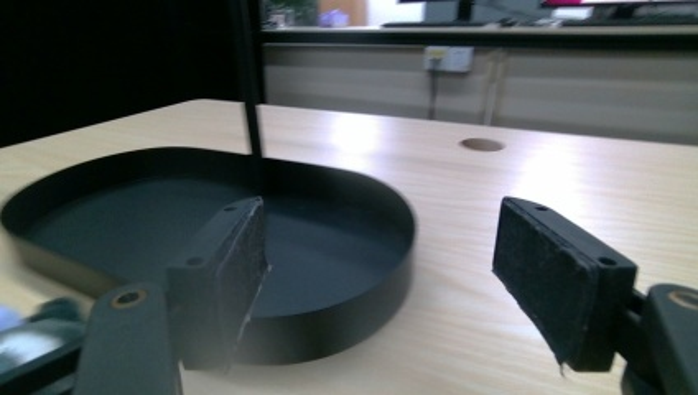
How far is the tray wall at (346, 316) from where the picture was taken?
6 in, roughly.
How much distance lies between the surface at (428, 203) and the tray wall at (346, 316), point to point?
That's roughly 6 in.
Please report the distance between the lens and the surface at (382, 359).
The depth is 6 in.
Estimate, in the real 3D scene, the distance from the surface at (410, 157) to the surface at (613, 153).
They're about 9 in apart.
Tell me how far it is between the surface at (376, 63) and the surface at (382, 359).
Looks like 56 in.
Estimate the distance between the camera and the surface at (410, 157).
15 in or so.
In the actual world, the surface at (297, 255) is how far from the surface at (682, 252)?
That's roughly 10 in.
How far is the surface at (297, 255) from me, looking through this camera?
Its depth is about 9 in.
